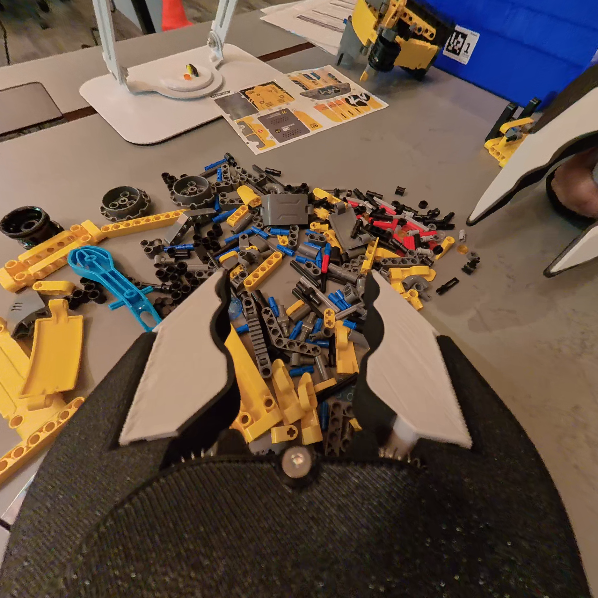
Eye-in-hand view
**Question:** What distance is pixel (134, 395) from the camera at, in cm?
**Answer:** approx. 6.9 cm

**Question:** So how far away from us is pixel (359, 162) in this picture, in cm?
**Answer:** approx. 27.2 cm

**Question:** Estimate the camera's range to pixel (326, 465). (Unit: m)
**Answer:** approx. 0.051 m

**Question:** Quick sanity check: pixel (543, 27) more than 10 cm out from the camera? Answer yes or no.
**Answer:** yes

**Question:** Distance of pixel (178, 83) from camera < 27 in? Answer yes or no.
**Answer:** yes

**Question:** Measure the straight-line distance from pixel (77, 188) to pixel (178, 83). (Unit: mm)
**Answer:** approx. 184 mm

